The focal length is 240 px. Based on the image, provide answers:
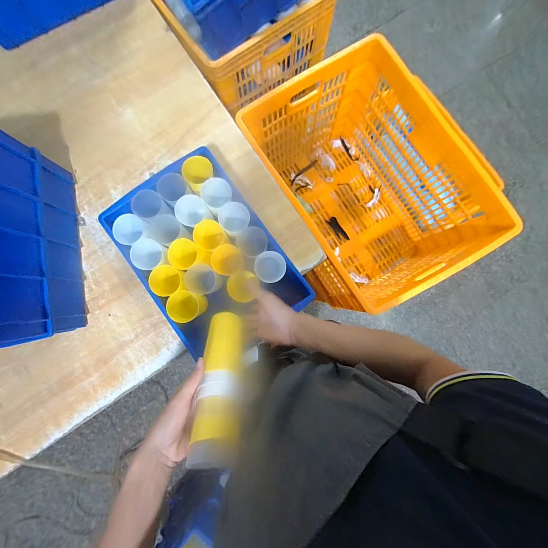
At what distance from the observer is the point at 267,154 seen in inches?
33.31

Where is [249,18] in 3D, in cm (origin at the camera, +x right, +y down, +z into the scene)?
(-6.5, -69.2, 64.4)

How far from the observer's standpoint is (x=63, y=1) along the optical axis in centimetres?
60.3

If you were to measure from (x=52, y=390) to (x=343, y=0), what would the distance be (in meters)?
2.25

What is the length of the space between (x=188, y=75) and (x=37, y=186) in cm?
44.6

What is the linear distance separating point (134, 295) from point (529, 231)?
1.87 metres

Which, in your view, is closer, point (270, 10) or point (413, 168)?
point (270, 10)

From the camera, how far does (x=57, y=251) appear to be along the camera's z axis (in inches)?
19.86

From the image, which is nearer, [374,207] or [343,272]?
[343,272]

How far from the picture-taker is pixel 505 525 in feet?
0.46

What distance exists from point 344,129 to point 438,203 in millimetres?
458

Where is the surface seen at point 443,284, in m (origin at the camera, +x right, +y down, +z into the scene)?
(0.939, 0.060, 1.313)

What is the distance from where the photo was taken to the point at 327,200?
98.1 cm

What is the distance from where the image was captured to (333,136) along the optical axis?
3.165 feet

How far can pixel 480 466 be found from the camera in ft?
0.54

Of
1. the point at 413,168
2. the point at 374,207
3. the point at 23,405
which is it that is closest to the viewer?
the point at 23,405

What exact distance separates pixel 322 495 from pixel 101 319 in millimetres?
586

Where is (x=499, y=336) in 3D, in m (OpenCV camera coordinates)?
(1.221, 0.339, 1.286)

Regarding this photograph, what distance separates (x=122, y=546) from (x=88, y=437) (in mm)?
1352

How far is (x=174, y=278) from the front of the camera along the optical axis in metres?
0.54

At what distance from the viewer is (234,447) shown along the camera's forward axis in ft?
0.96

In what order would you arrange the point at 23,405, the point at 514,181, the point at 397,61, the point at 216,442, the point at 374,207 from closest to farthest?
the point at 216,442, the point at 23,405, the point at 397,61, the point at 374,207, the point at 514,181
